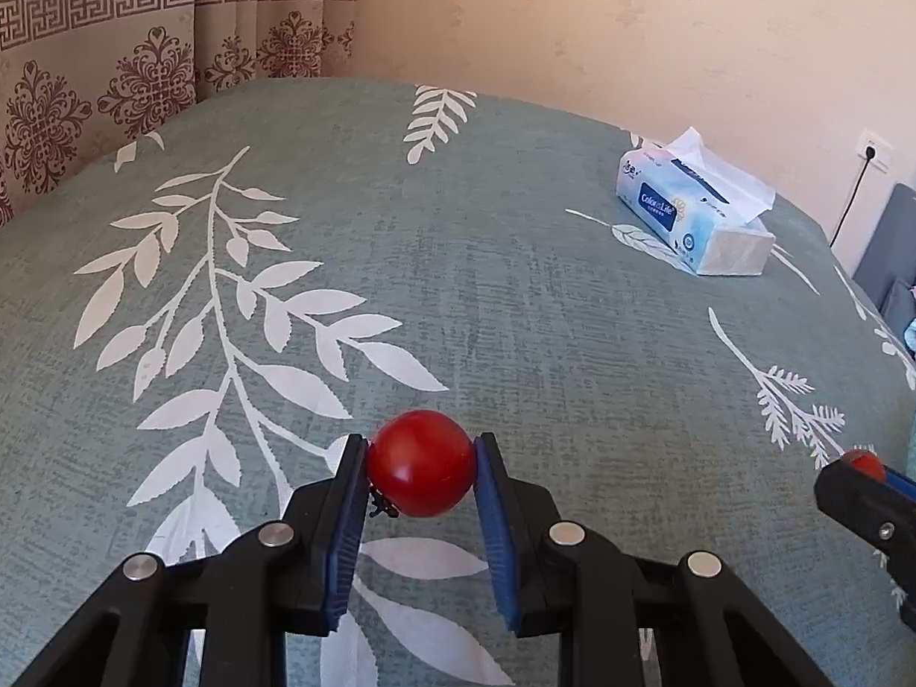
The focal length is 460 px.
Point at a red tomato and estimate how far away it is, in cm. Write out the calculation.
Location: (419, 458)
Edge pixels: (382, 427), (461, 496)
Apparent span = sqrt((461 - 382)^2 + (496 - 427)^2) = 105 px
Physical span: about 2.6 cm
Depth = focal length * physical span / apparent span = 460 * 2.6 / 105 = 11.4 cm
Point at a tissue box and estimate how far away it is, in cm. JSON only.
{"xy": [688, 209], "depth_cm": 28.6}
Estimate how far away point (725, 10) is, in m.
0.71
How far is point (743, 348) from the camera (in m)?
0.24
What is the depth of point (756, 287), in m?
0.29
